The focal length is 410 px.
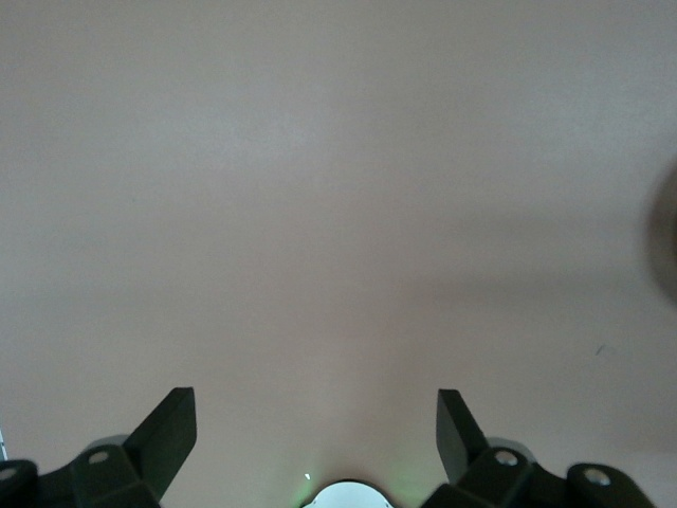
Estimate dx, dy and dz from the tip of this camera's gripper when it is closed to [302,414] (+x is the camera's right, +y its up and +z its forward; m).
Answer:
(-0.056, -0.198, 0.519)

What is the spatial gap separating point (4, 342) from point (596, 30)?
103.4cm

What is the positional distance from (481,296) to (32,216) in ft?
2.366

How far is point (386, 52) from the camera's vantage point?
0.557 meters

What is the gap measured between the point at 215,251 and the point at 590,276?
0.564 m

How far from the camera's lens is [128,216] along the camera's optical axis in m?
0.640

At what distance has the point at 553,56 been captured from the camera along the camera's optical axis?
540 mm

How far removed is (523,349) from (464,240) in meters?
0.195

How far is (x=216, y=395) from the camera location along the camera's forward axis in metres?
0.691

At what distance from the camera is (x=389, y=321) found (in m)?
0.635

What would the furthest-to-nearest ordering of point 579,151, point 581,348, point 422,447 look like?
point 422,447 → point 581,348 → point 579,151

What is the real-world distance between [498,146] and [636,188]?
0.200 meters

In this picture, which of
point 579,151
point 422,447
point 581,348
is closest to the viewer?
point 579,151

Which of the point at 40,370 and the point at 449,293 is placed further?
the point at 40,370

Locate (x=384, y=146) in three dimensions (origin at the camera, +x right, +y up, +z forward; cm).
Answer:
(6.1, 15.9, 58.2)

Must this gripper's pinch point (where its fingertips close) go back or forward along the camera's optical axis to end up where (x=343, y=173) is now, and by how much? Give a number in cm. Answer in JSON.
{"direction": "forward", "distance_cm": 43.1}

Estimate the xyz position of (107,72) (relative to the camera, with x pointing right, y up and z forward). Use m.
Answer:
(-0.345, 0.273, 0.597)

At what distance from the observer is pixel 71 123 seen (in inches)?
24.29

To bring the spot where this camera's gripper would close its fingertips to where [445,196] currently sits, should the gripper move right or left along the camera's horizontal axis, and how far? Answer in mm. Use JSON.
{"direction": "right", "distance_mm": 160}

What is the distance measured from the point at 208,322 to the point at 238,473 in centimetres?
28.4

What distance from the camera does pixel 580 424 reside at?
643mm

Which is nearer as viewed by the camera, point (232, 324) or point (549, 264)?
point (549, 264)

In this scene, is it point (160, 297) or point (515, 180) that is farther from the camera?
point (160, 297)

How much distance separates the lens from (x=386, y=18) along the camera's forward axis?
54.8cm

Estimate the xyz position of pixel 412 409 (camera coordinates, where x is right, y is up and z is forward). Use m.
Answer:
(0.114, -0.244, 0.663)

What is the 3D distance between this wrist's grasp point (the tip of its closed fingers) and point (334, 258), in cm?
46.3

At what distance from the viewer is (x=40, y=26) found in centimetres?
59.2
